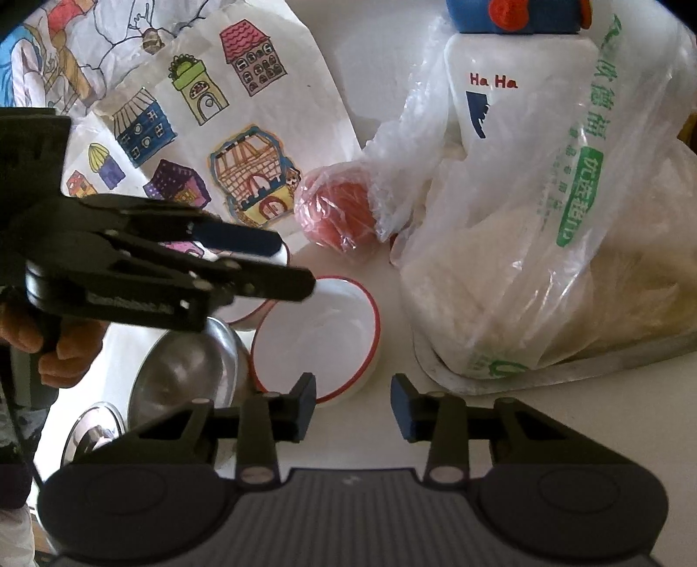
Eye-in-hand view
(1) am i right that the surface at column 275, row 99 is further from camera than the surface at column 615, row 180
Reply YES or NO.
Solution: YES
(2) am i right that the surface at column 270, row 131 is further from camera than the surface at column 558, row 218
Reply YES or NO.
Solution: YES
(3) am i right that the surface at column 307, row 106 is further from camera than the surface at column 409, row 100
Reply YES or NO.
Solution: YES
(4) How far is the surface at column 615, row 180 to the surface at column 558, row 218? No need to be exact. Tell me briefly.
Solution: Around 1 inch.
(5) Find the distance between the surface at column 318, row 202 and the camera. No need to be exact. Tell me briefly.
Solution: Estimated at 9 inches.
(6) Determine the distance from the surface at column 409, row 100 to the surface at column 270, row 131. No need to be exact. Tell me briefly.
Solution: roughly 5 inches
